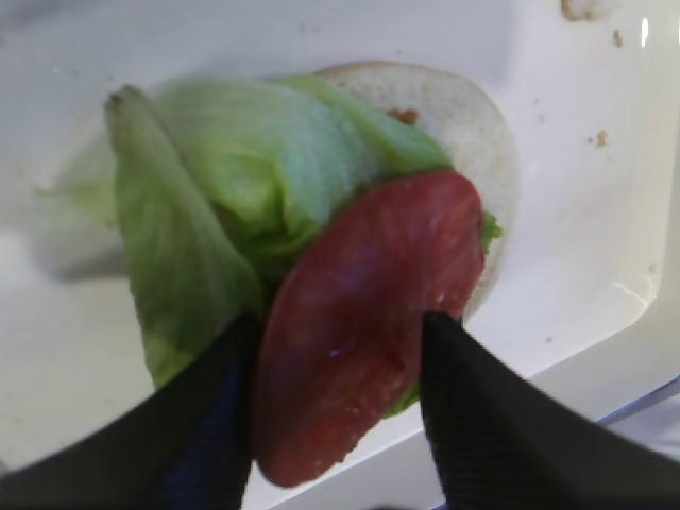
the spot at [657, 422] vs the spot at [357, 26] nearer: The spot at [357, 26]
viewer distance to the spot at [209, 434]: 3.0 in
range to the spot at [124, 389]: 5.8 in
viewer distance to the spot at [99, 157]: 4.6 in
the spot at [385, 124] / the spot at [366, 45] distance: 0.8 in
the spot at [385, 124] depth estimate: 4.6 in
